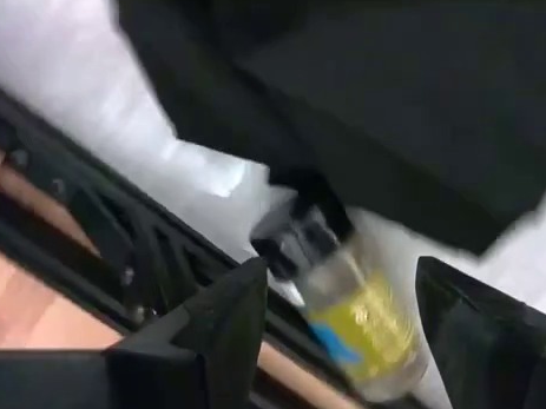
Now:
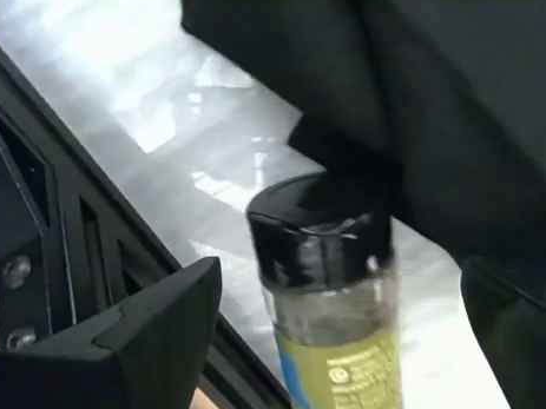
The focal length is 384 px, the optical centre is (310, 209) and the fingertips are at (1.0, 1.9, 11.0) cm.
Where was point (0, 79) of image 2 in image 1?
[91, 168]
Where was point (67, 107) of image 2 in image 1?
[132, 174]
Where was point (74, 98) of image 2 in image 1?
[133, 168]
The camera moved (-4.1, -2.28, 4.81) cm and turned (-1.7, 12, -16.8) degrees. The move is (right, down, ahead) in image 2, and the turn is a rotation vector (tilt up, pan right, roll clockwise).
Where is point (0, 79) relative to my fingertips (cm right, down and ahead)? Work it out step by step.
Match in image 1: (91, 168)
Lens distortion: small
Corrected for the turn = (91, 168) rotated by (1.7, -12, 16.8) degrees = (-5, 64)
Shift in y = 64 - 79 = -15 px
Pixels from centre = 64 - 209 = -145 px
Depth = (focal length * move down - pixels from centre * move ahead) / shift = (384 * (-2.28) - (-145) * 4.81) / (-15) = (-875.52 - (-697.45)) / (-15) = -178.07 / (-15) = 11.9 cm
Right of the camera ~ -9.8 cm
Down from the camera ~ -4.1 cm
From the fingertips = (right, down, depth) - fingertips = (-9.8, -4.1, 11.9) - (1.0, 1.9, 11.0) = (-10.8, -6.0, 0.9) cm
Would the fingertips close on that exact spot? no
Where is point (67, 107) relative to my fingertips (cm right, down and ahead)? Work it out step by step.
Match in image 1: (132, 174)
Lens distortion: small, but the shift is too small to rely on once the turn is undone
Depth ~ 13.9 cm
Right of the camera = (x - centre x) * depth / focal length = (67 - 310) * 13.9 / 384 = -8.8 cm
Down from the camera = (y - centre y) * depth / focal length = (107 - 209) * 13.9 / 384 = -3.7 cm
From the fingertips = (right, down, depth) - fingertips = (-8.8, -3.7, 13.9) - (1.0, 1.9, 11.0) = (-9.8, -5.6, 2.9) cm
Would the fingertips close on that exact spot? no
